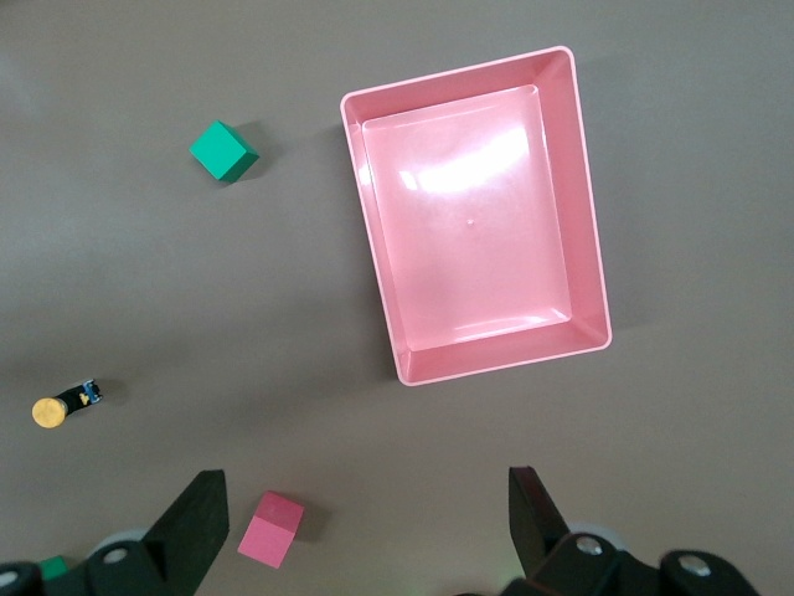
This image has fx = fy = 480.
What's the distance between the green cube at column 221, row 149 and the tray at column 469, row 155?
29.5 cm.
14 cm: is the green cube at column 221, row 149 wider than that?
No.
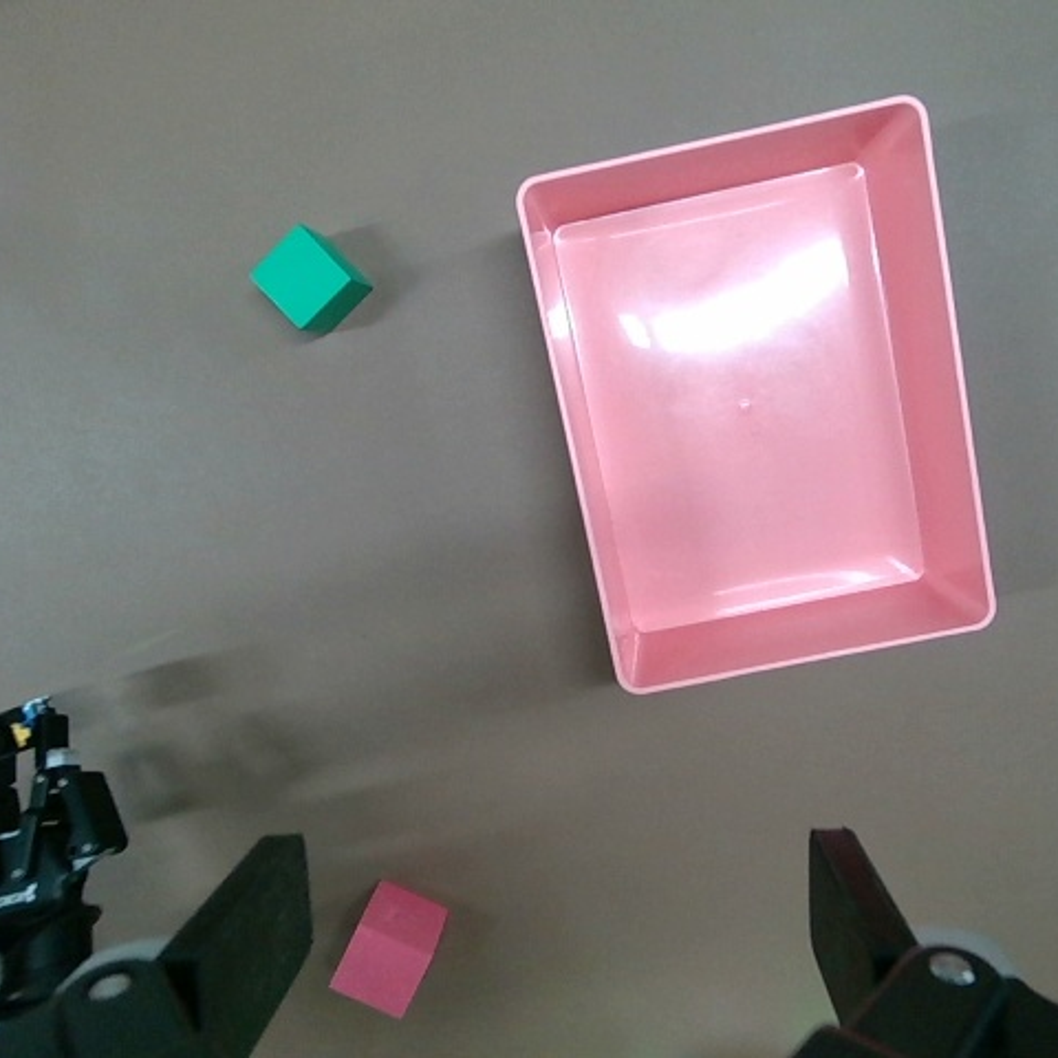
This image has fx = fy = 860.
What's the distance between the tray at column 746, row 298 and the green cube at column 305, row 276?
29.8 cm.
